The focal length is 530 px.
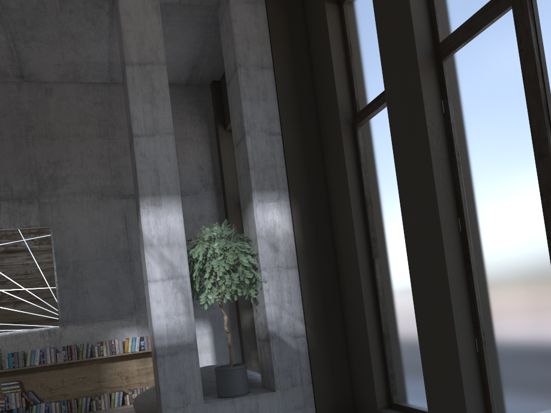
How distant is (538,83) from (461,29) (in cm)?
91

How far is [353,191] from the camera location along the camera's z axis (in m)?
5.33

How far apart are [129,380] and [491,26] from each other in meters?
6.78

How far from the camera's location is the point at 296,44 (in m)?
6.07

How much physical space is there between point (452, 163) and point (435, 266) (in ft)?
2.57

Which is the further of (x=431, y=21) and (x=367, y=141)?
(x=367, y=141)

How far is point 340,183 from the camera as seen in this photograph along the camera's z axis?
18.1 ft

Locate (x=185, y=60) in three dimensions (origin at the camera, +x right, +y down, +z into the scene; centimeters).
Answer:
(-137, -220, 842)

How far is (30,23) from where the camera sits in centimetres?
698

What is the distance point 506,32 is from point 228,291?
319 cm

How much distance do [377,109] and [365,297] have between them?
1781 mm

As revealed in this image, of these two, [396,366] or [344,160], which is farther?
[344,160]

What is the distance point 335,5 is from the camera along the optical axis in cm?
572

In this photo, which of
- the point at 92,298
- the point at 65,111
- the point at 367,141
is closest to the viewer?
the point at 367,141

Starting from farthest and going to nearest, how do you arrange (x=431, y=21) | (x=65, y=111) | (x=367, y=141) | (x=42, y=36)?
(x=65, y=111)
(x=42, y=36)
(x=367, y=141)
(x=431, y=21)

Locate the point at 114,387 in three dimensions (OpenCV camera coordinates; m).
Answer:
(-2.48, 2.77, 7.78)

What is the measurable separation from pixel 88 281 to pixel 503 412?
6.34 m

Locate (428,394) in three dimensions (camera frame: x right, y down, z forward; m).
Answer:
(1.25, 1.52, 4.11)

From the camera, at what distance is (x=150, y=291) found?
4999 millimetres

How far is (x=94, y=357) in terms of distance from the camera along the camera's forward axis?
7.53 meters

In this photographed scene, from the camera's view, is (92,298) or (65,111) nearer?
(92,298)

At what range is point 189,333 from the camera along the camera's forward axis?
502 centimetres

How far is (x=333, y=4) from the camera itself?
571cm
